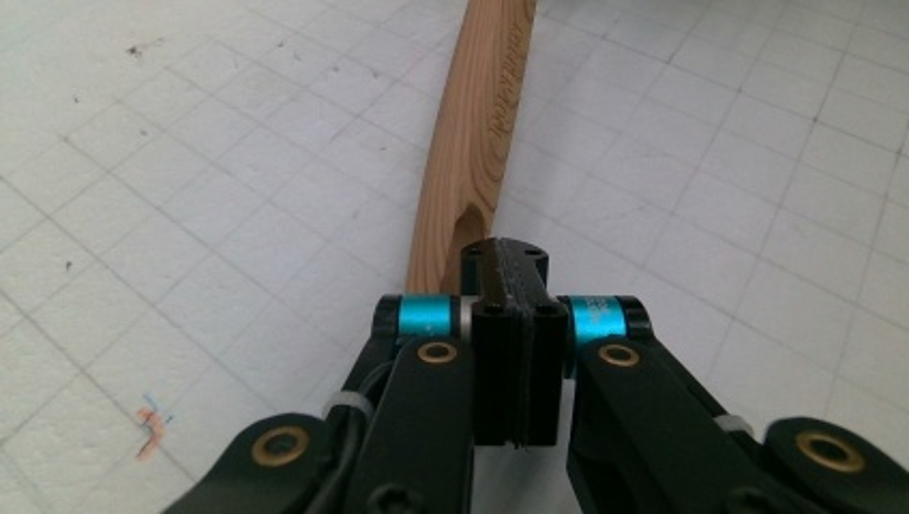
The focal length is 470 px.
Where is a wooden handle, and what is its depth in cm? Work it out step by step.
Location: (481, 97)
Endpoints: (434, 138), (507, 154)
Span in pixels = √((507 − 434)² + (154 − 138)²) = 75 px
Real span ≈ 1.9 cm
Distance = focal length × real span / span in pixels = 470 × 1.9 / 75 = 11.9 cm
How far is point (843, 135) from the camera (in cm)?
14.0
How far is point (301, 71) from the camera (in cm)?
15.7
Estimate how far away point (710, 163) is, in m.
0.135
